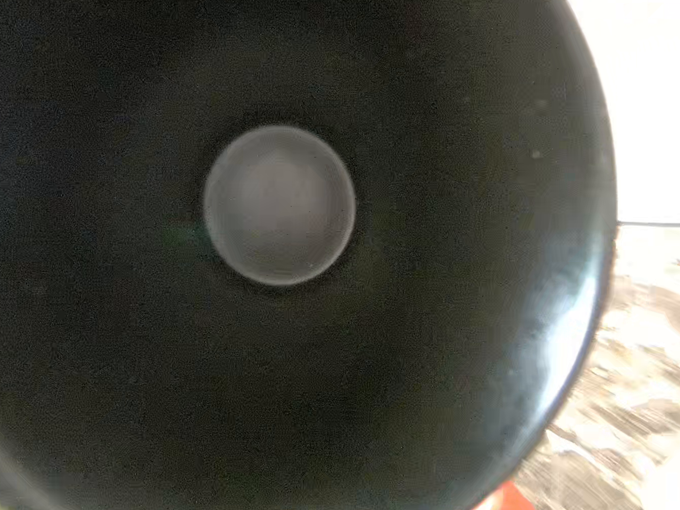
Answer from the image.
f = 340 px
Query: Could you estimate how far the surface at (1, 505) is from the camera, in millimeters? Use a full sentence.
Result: Seen from the camera, the surface at (1, 505) lies at a depth of 44mm.
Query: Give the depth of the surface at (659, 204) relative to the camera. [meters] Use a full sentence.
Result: The surface at (659, 204) has a depth from the camera of 0.570m.
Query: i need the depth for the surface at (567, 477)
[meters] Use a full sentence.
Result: From where the picture was taken, the surface at (567, 477) is about 0.360m away.
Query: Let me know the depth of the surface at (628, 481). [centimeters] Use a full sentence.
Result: The estimated depth of the surface at (628, 481) from the camera is 32.5cm.
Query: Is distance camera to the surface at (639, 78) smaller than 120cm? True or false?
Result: True.
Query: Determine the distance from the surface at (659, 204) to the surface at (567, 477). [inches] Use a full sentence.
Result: From the surface at (659, 204) to the surface at (567, 477) it is 18.6in.
